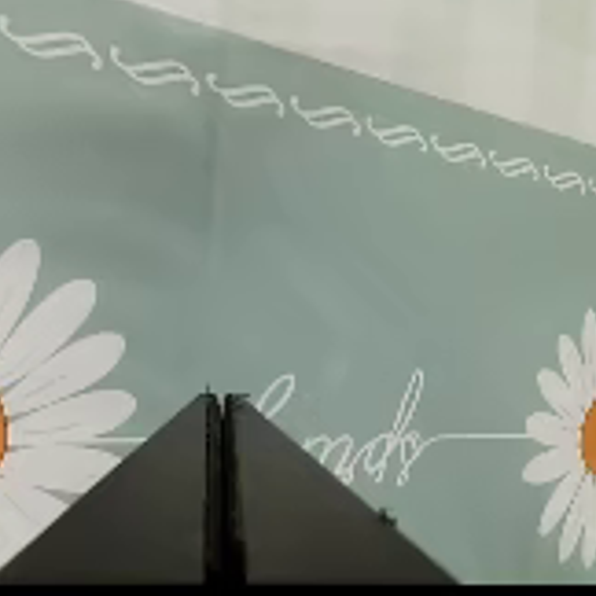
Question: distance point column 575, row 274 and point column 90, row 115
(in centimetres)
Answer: Point column 575, row 274 and point column 90, row 115 are 24.7 centimetres apart.

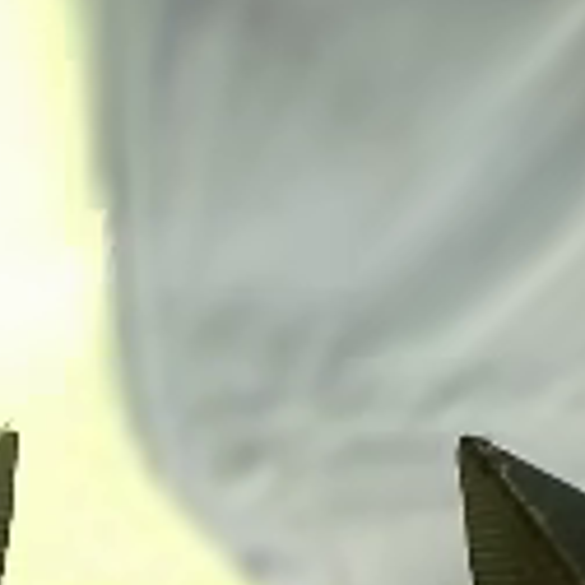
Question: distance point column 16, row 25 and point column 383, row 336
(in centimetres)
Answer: Point column 16, row 25 and point column 383, row 336 are 11.1 centimetres apart.

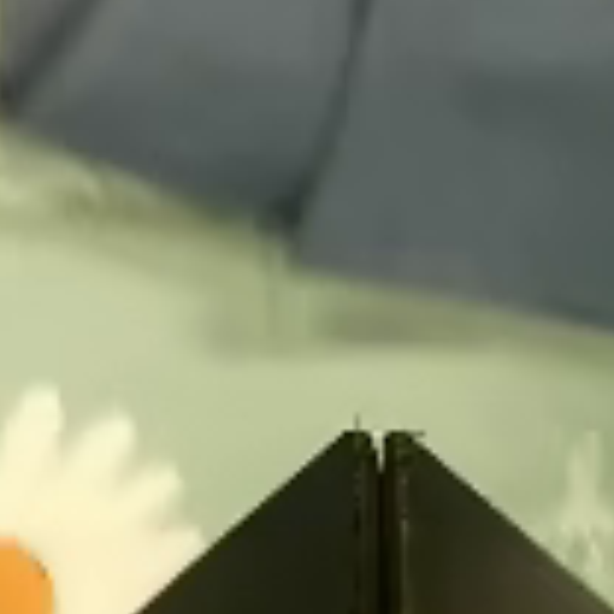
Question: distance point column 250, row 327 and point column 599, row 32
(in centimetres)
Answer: Point column 250, row 327 and point column 599, row 32 are 14.5 centimetres apart.

